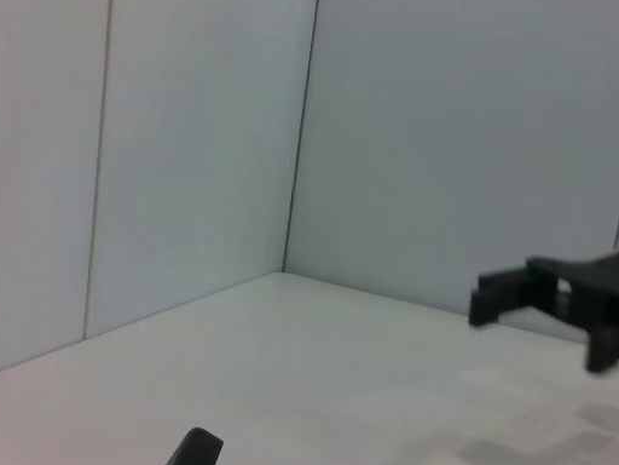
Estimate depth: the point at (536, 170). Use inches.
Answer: 33.3 in
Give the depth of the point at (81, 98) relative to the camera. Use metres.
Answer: 0.564 m
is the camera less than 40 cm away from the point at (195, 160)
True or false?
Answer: false
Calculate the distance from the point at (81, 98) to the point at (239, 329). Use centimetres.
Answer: 27.5 cm
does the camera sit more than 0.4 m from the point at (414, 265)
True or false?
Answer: true
